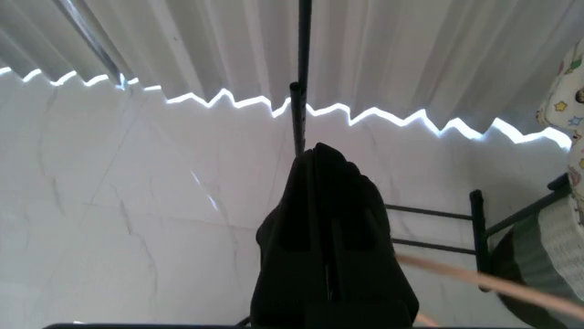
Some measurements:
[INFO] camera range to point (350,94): 136.0 centimeters
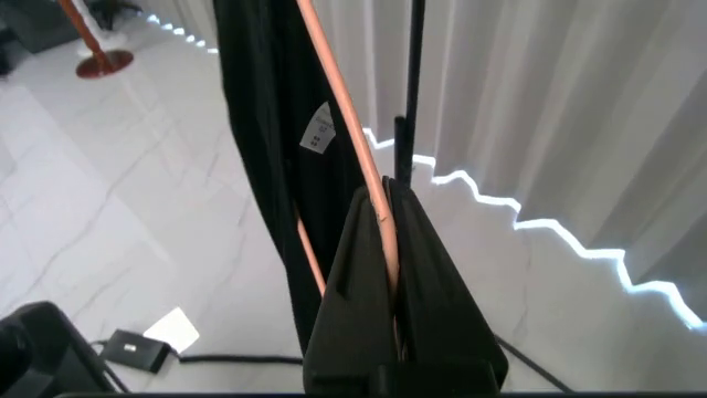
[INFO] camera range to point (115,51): 244.2 centimeters
